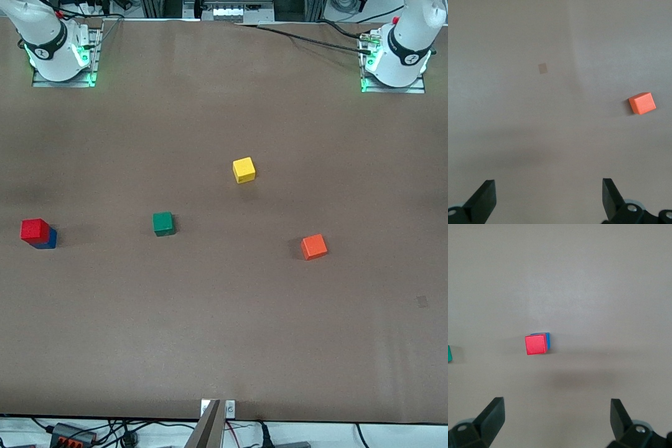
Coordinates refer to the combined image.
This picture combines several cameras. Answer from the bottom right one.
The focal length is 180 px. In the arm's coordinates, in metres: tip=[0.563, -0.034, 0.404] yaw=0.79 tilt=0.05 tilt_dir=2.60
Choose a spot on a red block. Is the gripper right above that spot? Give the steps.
Red block: pixel (536, 344)
Where the gripper would land: (568, 347)
Offset right in the picture: about -0.080 m
Offset up in the picture: about 0.021 m
Picture right, in the arm's axes = (cos(yaw), sin(yaw)) = (cos(0.79), sin(0.79)) = (0.704, 0.710)
Picture up, in the arm's axes = (-sin(yaw), cos(yaw)) = (-0.710, 0.704)
Move = offset right * picture right + offset up * picture up = -0.080 * (0.704, 0.710) + 0.021 * (-0.710, 0.704) = (-0.071, -0.042) m
Target = tip + move = (0.563, -0.034) + (-0.071, -0.042) = (0.492, -0.076) m
Length of the move = sqrt((-0.071)^2 + (-0.042)^2) = 0.082 m
Lined up (within 0.02 m)? 0.082 >= 0.02, so no
